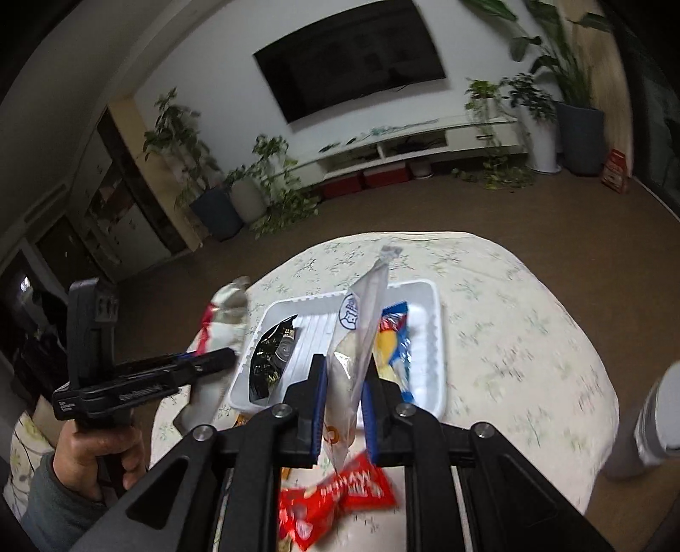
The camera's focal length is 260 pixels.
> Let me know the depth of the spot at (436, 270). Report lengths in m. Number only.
0.380
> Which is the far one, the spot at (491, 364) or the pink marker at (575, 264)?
pink marker not visible
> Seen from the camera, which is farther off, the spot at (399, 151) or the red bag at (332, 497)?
spot at (399, 151)
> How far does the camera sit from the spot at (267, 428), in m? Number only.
0.069
